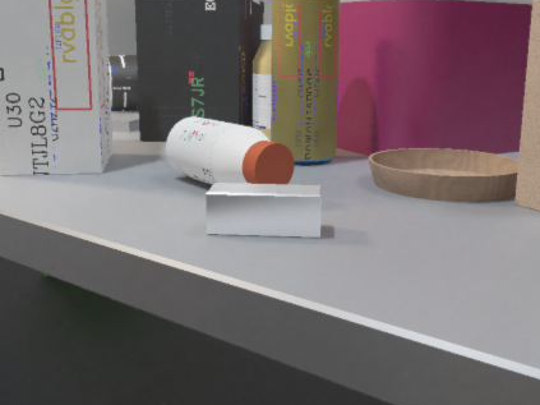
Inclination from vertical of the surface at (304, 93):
0°
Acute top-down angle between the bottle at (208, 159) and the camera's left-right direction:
53°
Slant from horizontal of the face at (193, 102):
90°
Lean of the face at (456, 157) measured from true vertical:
15°
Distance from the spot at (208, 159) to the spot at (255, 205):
9.5 centimetres
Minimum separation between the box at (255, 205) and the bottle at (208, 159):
3.7 centimetres
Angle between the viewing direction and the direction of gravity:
76°
